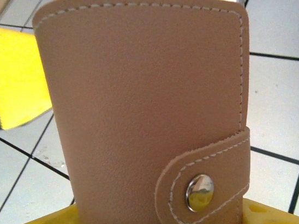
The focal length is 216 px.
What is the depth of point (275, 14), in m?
0.234
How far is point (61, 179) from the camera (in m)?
0.256
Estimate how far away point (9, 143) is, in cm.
31.2
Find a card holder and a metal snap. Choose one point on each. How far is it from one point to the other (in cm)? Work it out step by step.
Card holder: pixel (140, 109), depth ≈ 5.6 cm
Metal snap: pixel (199, 192), depth ≈ 6.0 cm
Offset across the image ≈ 2.8 cm
Depth offset = 6.0 − 5.6 = 0.4 cm
Straight-line distance = √(offset across the image² + depth offset²) = √(2.8² + 0.4²) = 2.8 cm
